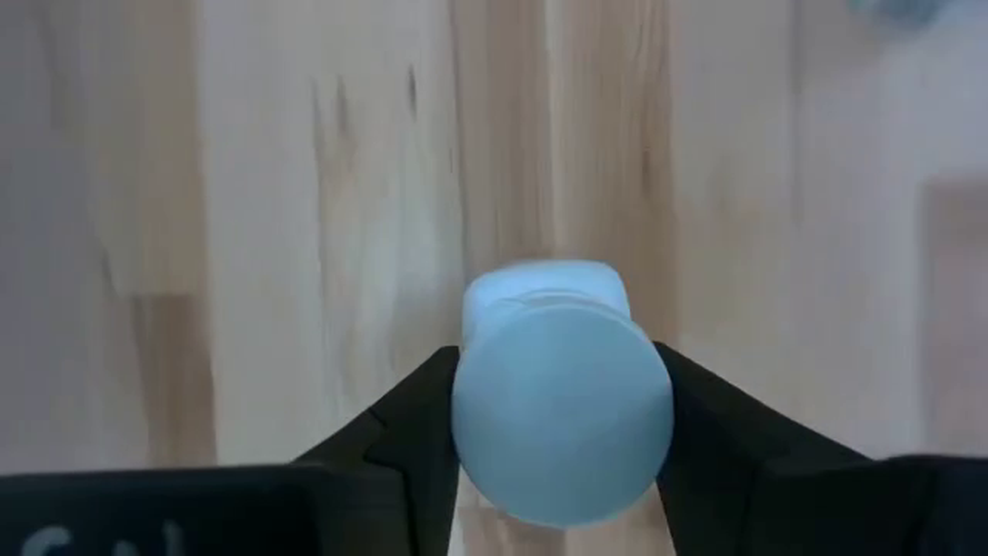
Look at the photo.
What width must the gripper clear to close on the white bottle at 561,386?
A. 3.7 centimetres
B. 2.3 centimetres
A
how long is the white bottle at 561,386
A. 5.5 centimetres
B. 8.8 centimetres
A
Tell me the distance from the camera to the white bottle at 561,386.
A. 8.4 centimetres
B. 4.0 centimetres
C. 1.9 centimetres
A
